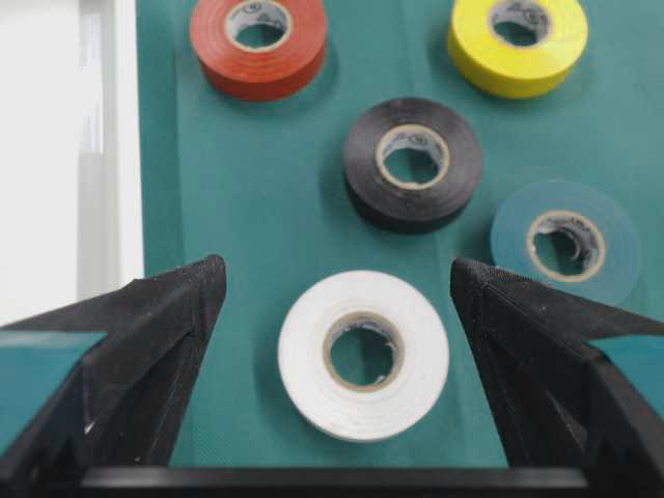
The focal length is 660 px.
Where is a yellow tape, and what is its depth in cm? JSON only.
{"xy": [510, 72], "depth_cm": 35.0}
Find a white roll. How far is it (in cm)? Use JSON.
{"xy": [377, 301], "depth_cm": 30.5}
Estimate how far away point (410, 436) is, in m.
0.300
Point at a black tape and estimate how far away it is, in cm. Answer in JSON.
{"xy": [397, 208], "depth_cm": 32.2}
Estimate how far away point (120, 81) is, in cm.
31.8
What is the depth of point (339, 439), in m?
0.299
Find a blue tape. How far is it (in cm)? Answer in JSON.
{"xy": [612, 284], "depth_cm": 30.8}
